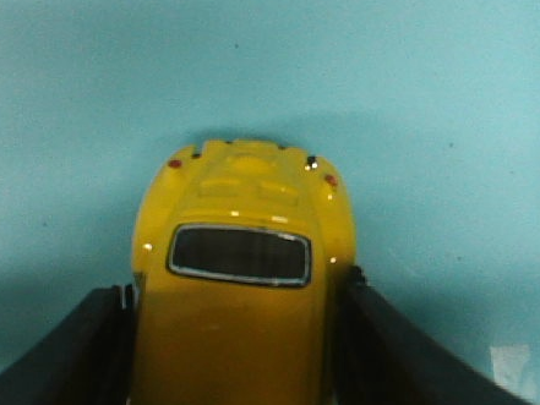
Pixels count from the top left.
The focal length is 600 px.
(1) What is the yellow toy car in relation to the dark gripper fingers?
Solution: Between them
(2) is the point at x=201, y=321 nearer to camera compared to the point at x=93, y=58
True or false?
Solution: true
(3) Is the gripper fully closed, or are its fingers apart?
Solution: The gripper is open, with its fingers apart on either side of the toy.
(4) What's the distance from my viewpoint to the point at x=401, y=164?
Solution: 16.5 centimetres
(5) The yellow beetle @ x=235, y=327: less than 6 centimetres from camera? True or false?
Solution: false
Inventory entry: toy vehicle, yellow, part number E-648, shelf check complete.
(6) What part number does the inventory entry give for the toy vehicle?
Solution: The part number is E-648.
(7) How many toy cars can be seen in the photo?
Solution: One
